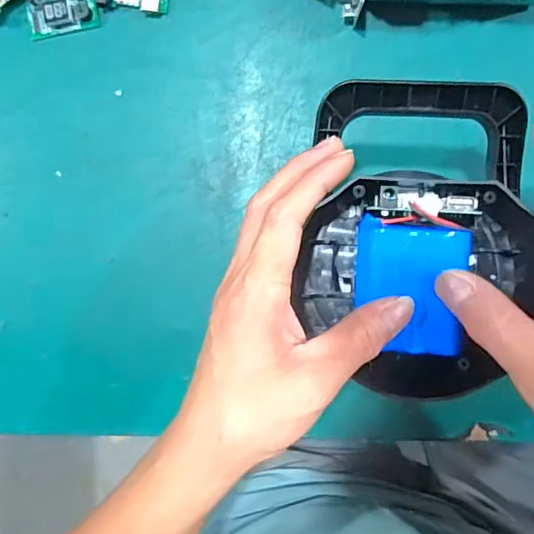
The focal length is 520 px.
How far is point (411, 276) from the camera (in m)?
0.266
